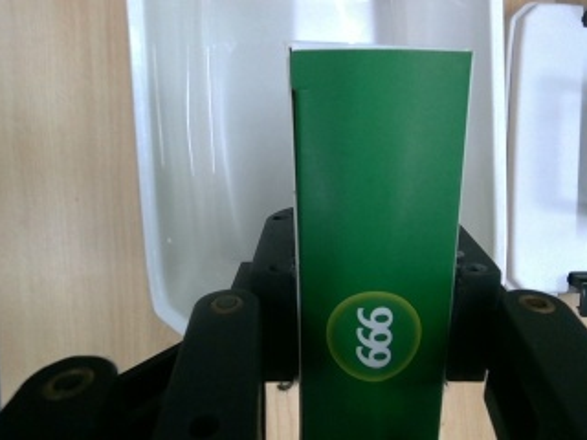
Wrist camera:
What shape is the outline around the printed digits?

A circle

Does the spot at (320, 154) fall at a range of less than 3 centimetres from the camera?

no

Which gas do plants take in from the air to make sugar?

Carbon dioxide

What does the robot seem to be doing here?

It seems to be picking up or placing an item over a white container.

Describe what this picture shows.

A black gripper holds a green box marked with 999 above a white plastic tub on a light wood-look surface, with another white object off to the right.

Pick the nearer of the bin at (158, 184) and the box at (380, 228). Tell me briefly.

It's the box.

